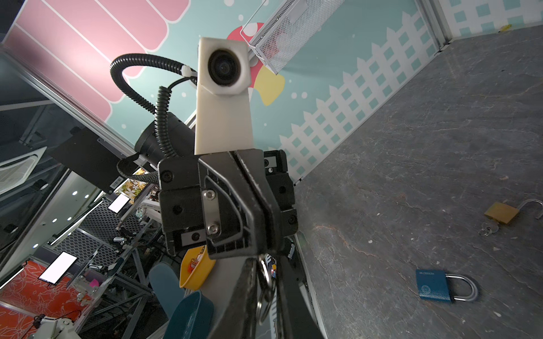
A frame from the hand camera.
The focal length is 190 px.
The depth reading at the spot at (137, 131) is 0.675 metres.
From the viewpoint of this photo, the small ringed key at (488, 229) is 0.270 metres away.
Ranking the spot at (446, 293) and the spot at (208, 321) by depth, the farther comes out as the spot at (208, 321).
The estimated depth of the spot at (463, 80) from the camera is 0.463 metres.
